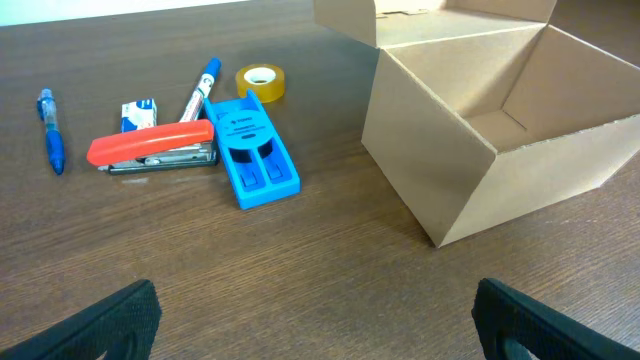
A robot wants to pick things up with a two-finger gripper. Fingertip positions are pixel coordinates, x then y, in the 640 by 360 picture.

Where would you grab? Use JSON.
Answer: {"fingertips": [[36, 135], [73, 125]]}

